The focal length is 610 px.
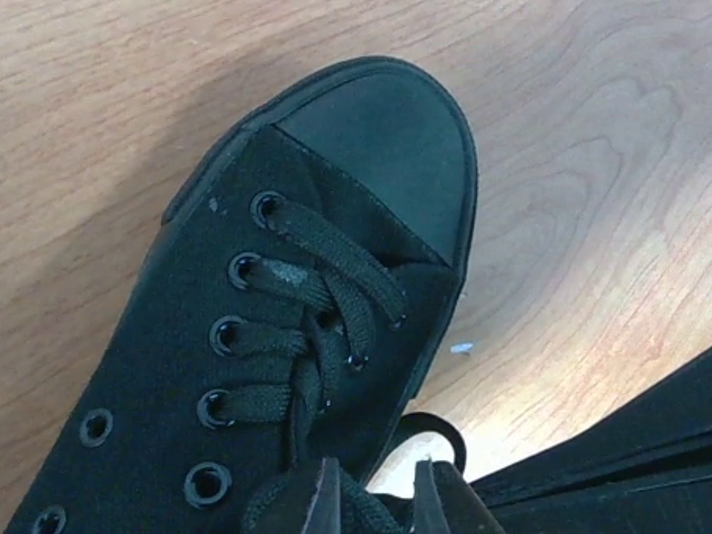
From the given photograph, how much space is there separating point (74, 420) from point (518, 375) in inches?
6.44

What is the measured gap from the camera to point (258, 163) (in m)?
0.16

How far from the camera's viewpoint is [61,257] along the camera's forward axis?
0.549 feet

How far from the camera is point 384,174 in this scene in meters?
0.17

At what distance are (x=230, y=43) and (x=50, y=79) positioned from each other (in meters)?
0.06

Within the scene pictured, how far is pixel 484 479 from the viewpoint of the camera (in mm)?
138

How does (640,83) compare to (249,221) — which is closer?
(249,221)

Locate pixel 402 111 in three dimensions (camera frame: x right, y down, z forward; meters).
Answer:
(0.013, -0.043, 0.171)

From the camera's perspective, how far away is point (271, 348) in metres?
0.14

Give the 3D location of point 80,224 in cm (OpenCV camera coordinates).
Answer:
(-7.6, -1.2, 17.1)

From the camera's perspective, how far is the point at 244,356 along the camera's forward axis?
141 mm

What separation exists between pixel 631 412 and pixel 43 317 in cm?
14.6

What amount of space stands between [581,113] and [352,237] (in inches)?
6.57

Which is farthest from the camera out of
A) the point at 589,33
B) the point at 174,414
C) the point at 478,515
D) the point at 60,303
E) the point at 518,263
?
the point at 589,33

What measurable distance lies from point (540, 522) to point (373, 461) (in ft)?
0.19

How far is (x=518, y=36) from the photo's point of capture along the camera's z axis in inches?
10.33

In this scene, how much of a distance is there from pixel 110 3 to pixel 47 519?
0.465 ft

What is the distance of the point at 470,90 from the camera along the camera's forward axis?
0.24 meters

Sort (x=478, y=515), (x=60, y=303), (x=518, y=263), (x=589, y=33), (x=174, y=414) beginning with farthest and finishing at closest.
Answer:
1. (x=589, y=33)
2. (x=518, y=263)
3. (x=60, y=303)
4. (x=174, y=414)
5. (x=478, y=515)

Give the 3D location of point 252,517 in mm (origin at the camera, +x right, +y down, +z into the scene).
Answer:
(-21, 50, 121)

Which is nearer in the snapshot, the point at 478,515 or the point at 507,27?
the point at 478,515

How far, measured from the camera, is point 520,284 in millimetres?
245
